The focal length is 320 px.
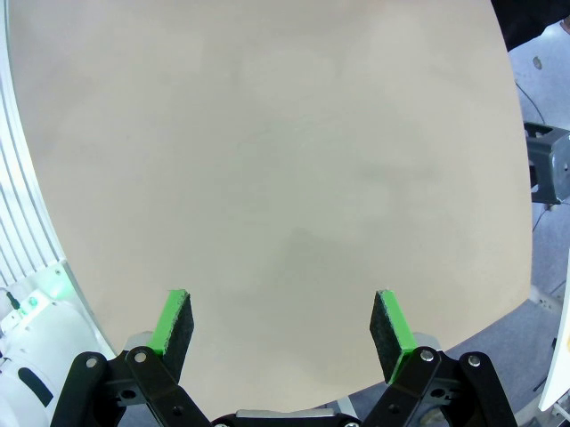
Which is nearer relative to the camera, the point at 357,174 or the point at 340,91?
the point at 340,91

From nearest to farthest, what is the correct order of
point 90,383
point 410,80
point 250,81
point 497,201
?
point 90,383 < point 250,81 < point 410,80 < point 497,201

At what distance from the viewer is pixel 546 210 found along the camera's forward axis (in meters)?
1.38

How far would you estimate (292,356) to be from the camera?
0.36 m

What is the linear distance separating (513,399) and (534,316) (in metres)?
0.84

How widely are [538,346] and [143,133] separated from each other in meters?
2.60

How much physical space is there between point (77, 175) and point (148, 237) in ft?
0.33

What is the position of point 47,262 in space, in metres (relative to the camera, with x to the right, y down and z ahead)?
(-0.385, 0.069, 0.417)

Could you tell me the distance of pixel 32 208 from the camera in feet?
1.31

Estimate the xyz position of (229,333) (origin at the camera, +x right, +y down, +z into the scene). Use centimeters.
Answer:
(-6.3, 12.6, 34.0)

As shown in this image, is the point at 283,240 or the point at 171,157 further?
the point at 283,240

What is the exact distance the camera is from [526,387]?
1.78 meters

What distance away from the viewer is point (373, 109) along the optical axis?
12.10 inches

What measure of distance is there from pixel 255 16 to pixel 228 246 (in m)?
0.23

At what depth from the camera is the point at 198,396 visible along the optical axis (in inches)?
14.01

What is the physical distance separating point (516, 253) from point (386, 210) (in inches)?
9.55

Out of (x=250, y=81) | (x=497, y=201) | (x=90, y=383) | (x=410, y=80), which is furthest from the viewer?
(x=497, y=201)

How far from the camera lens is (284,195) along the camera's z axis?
314 mm

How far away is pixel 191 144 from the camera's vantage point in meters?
0.29

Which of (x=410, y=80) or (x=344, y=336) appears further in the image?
(x=344, y=336)

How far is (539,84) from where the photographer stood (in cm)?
127.6

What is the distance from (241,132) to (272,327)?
211 mm

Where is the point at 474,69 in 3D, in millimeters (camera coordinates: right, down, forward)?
(229, -182, 313)
